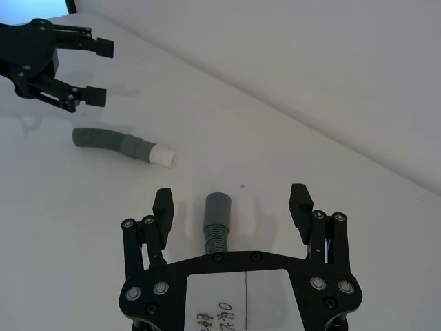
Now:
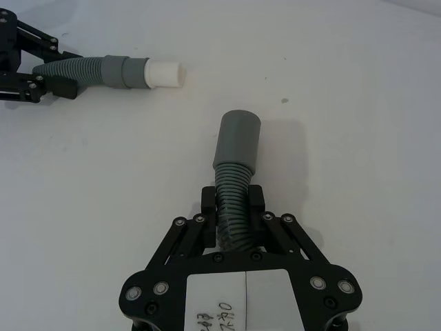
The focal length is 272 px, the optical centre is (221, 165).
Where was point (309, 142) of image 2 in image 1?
[253, 216]
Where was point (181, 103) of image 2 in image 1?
[172, 176]
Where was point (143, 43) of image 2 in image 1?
[148, 128]
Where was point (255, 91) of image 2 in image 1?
[223, 177]
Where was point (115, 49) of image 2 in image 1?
[126, 128]
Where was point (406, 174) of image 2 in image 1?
hidden
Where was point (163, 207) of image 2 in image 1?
hidden
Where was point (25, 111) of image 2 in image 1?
[49, 161]
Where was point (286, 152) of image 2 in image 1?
[238, 221]
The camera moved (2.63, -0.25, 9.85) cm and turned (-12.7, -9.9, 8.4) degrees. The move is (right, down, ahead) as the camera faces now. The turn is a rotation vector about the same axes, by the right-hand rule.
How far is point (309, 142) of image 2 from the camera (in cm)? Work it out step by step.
Same point in image 1: (253, 216)
Lens distortion: small
With the camera's turn undone = (253, 216) rotated by (12.7, 9.9, -8.4) degrees = (304, 147)
Shift in x = 304 − 309 = -5 px, too small to triangulate
Depth by eye ≈ 18.3 cm
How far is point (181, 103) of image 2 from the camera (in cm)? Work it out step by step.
Same point in image 1: (172, 176)
Lens distortion: small
With the camera's turn undone = (172, 176) rotated by (12.7, 9.9, -8.4) degrees = (217, 119)
Shift in x = 217 − 181 = 36 px
Pixels from centre = 217 − 221 = -4 px
Depth = (focal length × move right − pixels from centre × move ahead) / shift = (272 × 2.63 − (-4) × 9.85) / 36 = (715.36 − (-39.4)) / 36 = 754.76 / 36 = 21.0 cm
